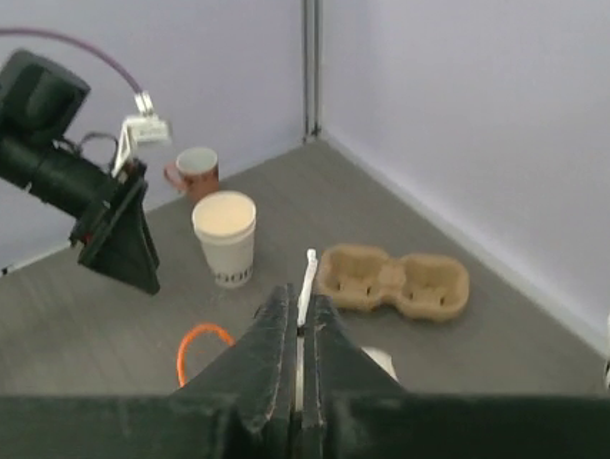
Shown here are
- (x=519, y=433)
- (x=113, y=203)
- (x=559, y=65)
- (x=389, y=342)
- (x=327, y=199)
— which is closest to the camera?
(x=519, y=433)

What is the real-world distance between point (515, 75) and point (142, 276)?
0.54 metres

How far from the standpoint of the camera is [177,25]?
906mm

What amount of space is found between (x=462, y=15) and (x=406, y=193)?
33.6 centimetres

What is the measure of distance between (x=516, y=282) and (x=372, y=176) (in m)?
0.34

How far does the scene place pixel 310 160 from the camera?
3.585 feet

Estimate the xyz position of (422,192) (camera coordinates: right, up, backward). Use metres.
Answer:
(0.209, 0.066, -0.999)

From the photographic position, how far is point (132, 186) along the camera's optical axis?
1.767 feet

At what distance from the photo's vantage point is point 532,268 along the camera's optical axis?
85.6 cm

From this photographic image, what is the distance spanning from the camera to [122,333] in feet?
2.63

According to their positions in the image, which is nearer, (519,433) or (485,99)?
(519,433)

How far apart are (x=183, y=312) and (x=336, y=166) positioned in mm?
424

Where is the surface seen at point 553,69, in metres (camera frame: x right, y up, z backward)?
(0.310, 0.199, -0.692)

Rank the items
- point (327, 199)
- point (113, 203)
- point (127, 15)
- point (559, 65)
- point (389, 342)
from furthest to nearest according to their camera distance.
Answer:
1. point (327, 199)
2. point (127, 15)
3. point (389, 342)
4. point (559, 65)
5. point (113, 203)

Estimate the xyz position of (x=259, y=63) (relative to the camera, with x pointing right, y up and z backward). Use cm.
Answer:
(-8.4, 30.7, -104.1)

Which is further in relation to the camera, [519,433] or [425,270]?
[425,270]

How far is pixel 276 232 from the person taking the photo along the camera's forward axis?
94.8 cm

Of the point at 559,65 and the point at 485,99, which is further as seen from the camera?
the point at 485,99

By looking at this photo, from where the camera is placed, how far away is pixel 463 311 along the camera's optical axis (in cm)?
81.9

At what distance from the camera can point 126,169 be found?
0.54 metres

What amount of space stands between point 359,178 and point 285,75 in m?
0.25

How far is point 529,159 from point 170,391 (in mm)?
583

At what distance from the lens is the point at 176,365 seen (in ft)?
2.49
